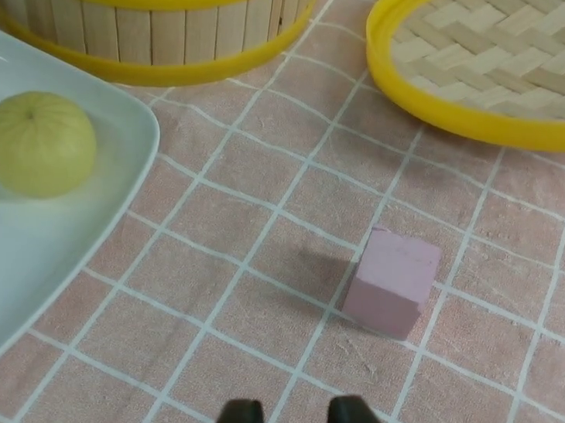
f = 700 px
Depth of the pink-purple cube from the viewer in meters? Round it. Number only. 0.32
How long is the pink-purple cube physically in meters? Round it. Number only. 0.05
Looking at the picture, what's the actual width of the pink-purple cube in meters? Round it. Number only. 0.03
